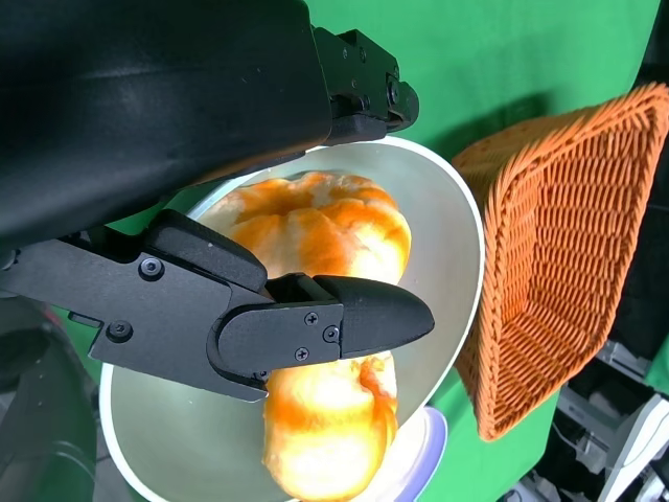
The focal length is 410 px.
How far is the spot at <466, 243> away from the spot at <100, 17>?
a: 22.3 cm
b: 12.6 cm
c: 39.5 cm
a
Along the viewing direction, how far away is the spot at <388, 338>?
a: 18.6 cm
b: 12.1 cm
b
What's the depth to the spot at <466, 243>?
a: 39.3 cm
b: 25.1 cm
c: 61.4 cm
b
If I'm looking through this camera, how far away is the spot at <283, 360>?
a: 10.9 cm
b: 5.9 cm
a
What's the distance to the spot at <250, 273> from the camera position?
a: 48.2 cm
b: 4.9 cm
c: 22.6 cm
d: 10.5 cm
d
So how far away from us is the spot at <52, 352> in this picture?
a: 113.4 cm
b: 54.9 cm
b
